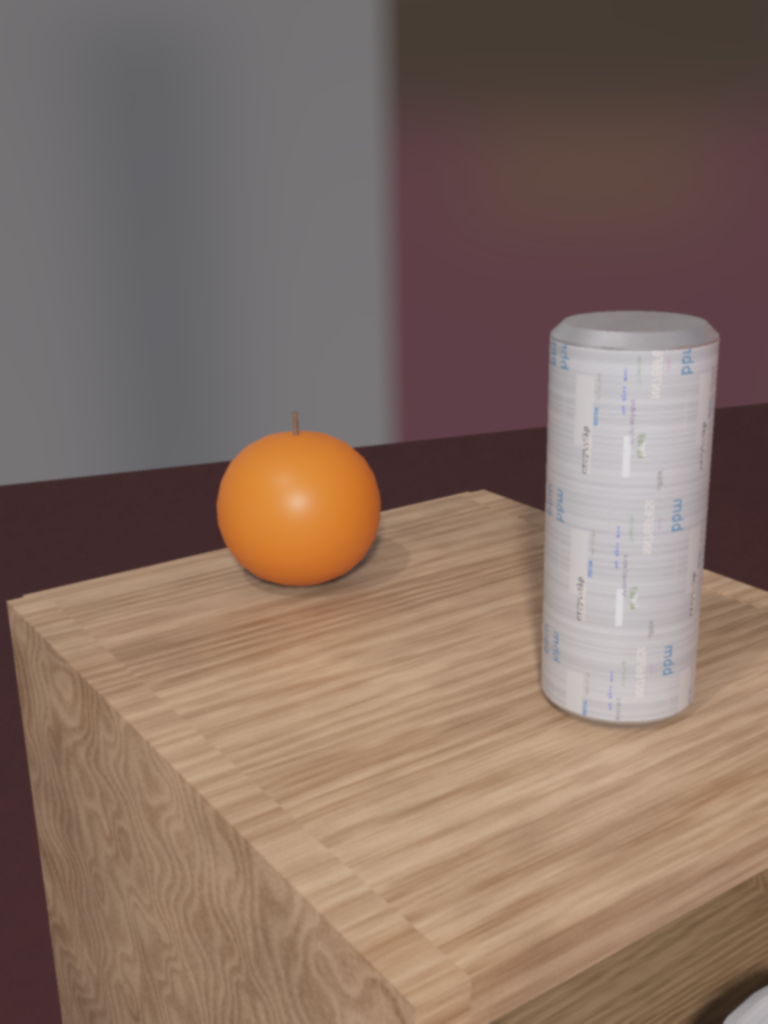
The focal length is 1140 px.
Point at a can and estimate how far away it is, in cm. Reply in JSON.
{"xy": [626, 513], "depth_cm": 35.8}
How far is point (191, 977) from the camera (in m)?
0.393
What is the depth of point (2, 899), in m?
2.151
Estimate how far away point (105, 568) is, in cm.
382.2
